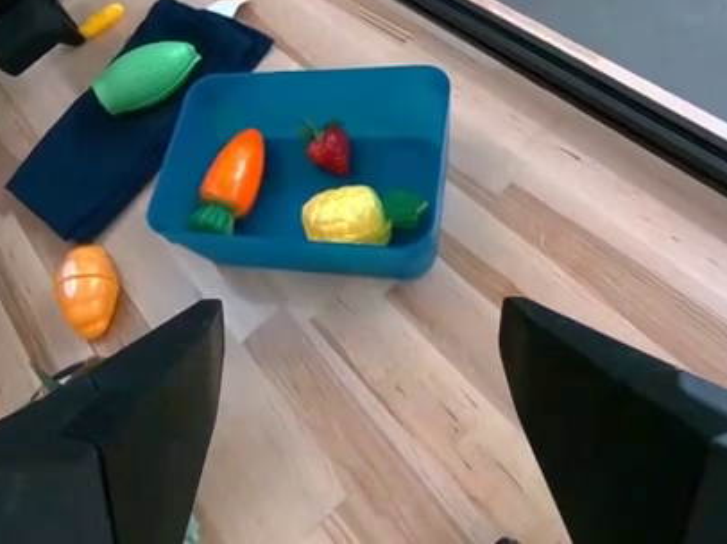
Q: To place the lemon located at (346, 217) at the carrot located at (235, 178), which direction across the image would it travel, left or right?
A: left
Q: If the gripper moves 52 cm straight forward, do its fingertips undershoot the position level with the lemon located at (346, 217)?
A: no
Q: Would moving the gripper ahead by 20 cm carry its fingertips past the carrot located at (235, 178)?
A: no
